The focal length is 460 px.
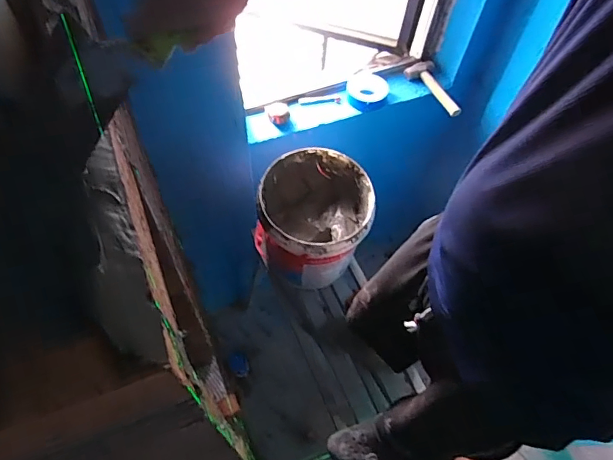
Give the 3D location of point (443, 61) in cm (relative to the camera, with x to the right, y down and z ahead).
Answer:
(46.4, -57.4, 158.1)

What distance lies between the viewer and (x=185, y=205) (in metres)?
1.393

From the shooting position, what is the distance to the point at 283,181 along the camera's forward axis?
1.432 metres

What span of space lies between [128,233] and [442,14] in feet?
4.808

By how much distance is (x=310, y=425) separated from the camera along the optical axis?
6.112ft

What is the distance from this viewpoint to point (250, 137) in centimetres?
140.6

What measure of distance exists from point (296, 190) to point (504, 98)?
72.9cm

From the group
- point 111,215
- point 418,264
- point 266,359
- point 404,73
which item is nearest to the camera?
point 111,215

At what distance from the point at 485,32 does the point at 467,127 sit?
0.291 meters

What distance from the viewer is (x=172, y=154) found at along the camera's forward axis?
4.394 ft

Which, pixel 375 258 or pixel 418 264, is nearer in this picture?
pixel 418 264

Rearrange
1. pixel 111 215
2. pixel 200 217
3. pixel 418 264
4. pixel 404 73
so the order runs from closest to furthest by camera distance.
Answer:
pixel 111 215
pixel 418 264
pixel 200 217
pixel 404 73

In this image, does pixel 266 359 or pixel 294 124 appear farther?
pixel 266 359

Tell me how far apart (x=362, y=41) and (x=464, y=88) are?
403 mm

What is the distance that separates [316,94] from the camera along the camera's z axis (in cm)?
153.2

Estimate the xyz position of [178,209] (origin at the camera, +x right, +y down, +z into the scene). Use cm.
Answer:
(-39.3, -6.4, 138.4)

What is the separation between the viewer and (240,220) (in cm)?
150.2

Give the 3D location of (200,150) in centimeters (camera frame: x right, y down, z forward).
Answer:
(-32.6, -24.6, 139.3)

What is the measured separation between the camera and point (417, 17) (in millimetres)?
1558

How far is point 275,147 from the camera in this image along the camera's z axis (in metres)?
1.522

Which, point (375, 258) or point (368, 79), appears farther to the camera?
point (375, 258)

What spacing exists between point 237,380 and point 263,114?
3.890 ft

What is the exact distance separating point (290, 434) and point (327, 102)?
1.293 metres
